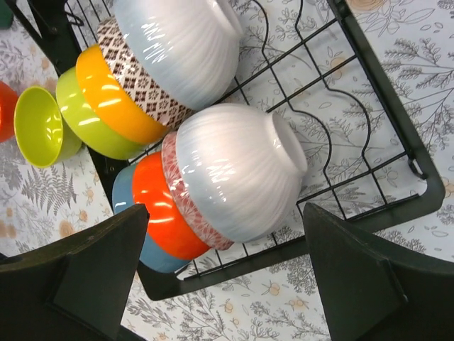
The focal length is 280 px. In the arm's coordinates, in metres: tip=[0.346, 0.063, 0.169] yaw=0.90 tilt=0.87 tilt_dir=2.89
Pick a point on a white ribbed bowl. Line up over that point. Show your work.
White ribbed bowl: at (242, 159)
Going straight down, the gripper lands at: (252, 197)
Error right in the picture ≈ -0.006 m
Error up in the picture ≈ 0.024 m
Picture right, in the arm's axes = (cos(yaw), sin(yaw)) = (cos(0.90), sin(0.90)) = (0.622, 0.783)
Picture up, in the arm's axes = (-sin(yaw), cos(yaw)) = (-0.783, 0.622)
Move = error right × picture right + error up × picture up = -0.006 × (0.622, 0.783) + 0.024 × (-0.783, 0.622) = (-0.023, 0.010) m
Goal = tip + move = (0.346, 0.063) + (-0.023, 0.010) = (0.323, 0.073) m
Distance to move = √((-0.023)² + 0.010²) = 0.025 m
Lined up to begin with (within 0.02 m)? 0.025 ≥ 0.02, so no
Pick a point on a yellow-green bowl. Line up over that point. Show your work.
Yellow-green bowl: at (47, 142)
Going straight down, the gripper lands at: (252, 197)
Error right in the picture ≈ -0.375 m
Error up in the picture ≈ 0.040 m
Picture right, in the arm's axes = (cos(yaw), sin(yaw)) = (cos(0.90), sin(0.90)) = (0.622, 0.783)
Picture up, in the arm's axes = (-sin(yaw), cos(yaw)) = (-0.783, 0.622)
Move = error right × picture right + error up × picture up = -0.375 × (0.622, 0.783) + 0.040 × (-0.783, 0.622) = (-0.265, -0.269) m
Goal = tip + move = (0.346, 0.063) + (-0.265, -0.269) = (0.081, -0.206) m
Distance to move = √((-0.265)² + (-0.269)²) = 0.378 m
Lined up to begin with (within 0.02 m)? 0.378 ≥ 0.02, so no
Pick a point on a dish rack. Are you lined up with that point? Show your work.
Dish rack: at (60, 24)
Going straight down, the gripper lands at: (252, 197)
Error right in the picture ≈ -0.292 m
Error up in the picture ≈ 0.191 m
Picture right, in the arm's axes = (cos(yaw), sin(yaw)) = (cos(0.90), sin(0.90)) = (0.622, 0.783)
Picture up, in the arm's axes = (-sin(yaw), cos(yaw)) = (-0.783, 0.622)
Move = error right × picture right + error up × picture up = -0.292 × (0.622, 0.783) + 0.191 × (-0.783, 0.622) = (-0.331, -0.110) m
Goal = tip + move = (0.346, 0.063) + (-0.331, -0.110) = (0.015, -0.047) m
Distance to move = √((-0.331)² + (-0.110)²) = 0.349 m
Lined up (within 0.02 m)? 0.349 ≥ 0.02, so no
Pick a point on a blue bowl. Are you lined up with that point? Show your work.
Blue bowl: at (122, 192)
Going straight down, the gripper lands at: (252, 197)
Error right in the picture ≈ -0.120 m
Error up in the picture ≈ -0.006 m
Picture right, in the arm's axes = (cos(yaw), sin(yaw)) = (cos(0.90), sin(0.90)) = (0.622, 0.783)
Picture up, in the arm's axes = (-sin(yaw), cos(yaw)) = (-0.783, 0.622)
Move = error right × picture right + error up × picture up = -0.120 × (0.622, 0.783) + (-0.006) × (-0.783, 0.622) = (-0.070, -0.098) m
Goal = tip + move = (0.346, 0.063) + (-0.070, -0.098) = (0.276, -0.035) m
Distance to move = √((-0.070)² + (-0.098)²) = 0.120 m
Lined up (within 0.02 m)? 0.120 ≥ 0.02, so no
